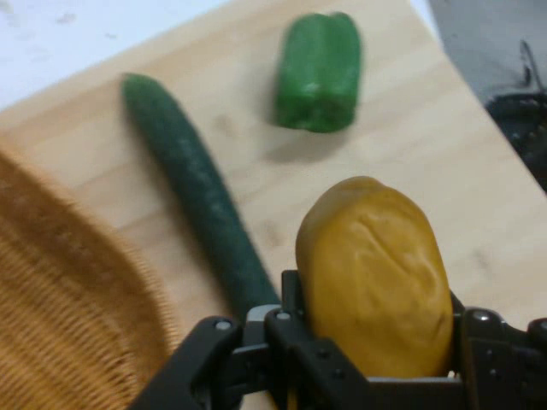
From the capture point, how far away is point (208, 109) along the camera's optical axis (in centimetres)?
43.1

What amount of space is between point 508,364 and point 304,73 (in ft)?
0.972

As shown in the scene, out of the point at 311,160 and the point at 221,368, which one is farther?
the point at 311,160

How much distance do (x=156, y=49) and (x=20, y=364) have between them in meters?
0.270

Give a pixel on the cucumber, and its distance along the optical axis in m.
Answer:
(201, 205), 0.382 m

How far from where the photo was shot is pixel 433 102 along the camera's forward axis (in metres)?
0.433

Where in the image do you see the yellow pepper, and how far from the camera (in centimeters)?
(376, 278), 14.0 centimeters

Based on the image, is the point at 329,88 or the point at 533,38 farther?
the point at 533,38

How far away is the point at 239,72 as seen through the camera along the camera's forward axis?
0.441 m

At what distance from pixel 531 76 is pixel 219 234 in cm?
107.5

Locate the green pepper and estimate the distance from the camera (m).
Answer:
(318, 70), 0.375 m

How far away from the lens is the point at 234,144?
0.423 meters

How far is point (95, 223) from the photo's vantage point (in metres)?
0.340

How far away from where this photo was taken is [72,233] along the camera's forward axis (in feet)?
1.186

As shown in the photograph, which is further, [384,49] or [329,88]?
[384,49]

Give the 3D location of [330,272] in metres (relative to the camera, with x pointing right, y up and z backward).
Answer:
(0.016, -0.019, -0.144)

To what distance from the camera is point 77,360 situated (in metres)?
0.370

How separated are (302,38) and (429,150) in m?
0.137

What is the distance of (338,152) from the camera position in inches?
16.57

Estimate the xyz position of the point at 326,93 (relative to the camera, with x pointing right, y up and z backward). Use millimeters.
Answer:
(38, 81, -375)
